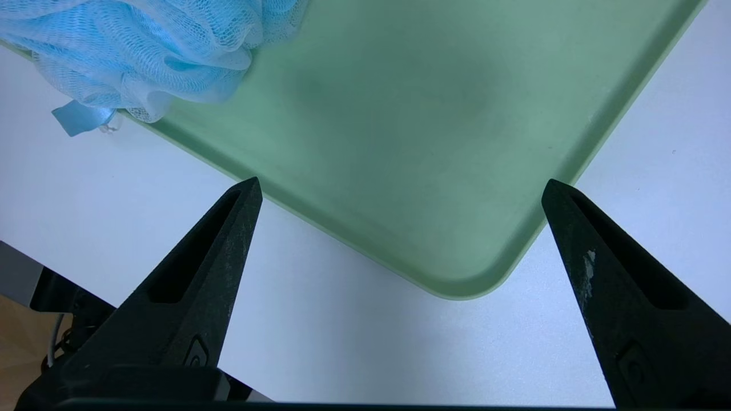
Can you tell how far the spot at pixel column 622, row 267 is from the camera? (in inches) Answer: Approx. 3.2 inches.
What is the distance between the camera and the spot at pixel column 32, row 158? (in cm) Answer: Approx. 26.2 centimeters.
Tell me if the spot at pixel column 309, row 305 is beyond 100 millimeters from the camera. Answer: Yes.
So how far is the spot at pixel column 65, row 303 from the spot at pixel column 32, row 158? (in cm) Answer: Approx. 24.8 centimeters.
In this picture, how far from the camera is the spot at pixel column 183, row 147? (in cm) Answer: Approx. 23.8 centimeters.
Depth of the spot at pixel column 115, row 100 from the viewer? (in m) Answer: Approx. 0.167 meters.
